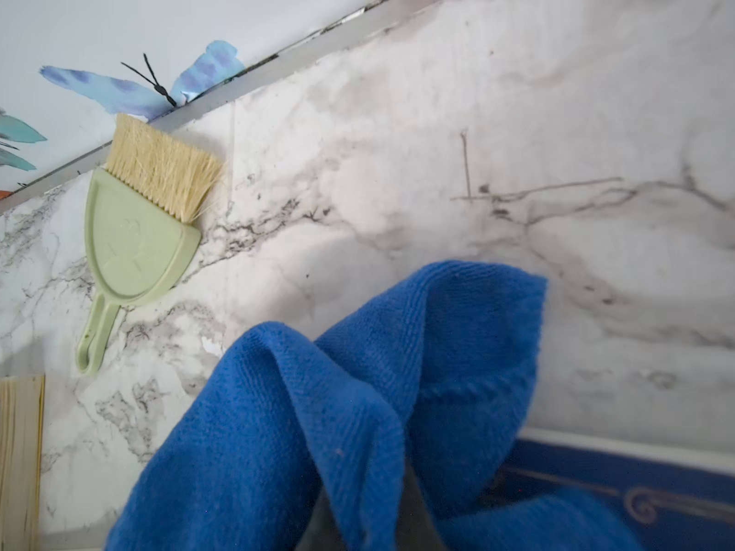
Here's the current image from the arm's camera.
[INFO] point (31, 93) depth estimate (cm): 22.1
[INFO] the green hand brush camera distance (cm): 18.7
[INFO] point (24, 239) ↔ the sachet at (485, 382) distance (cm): Not in view
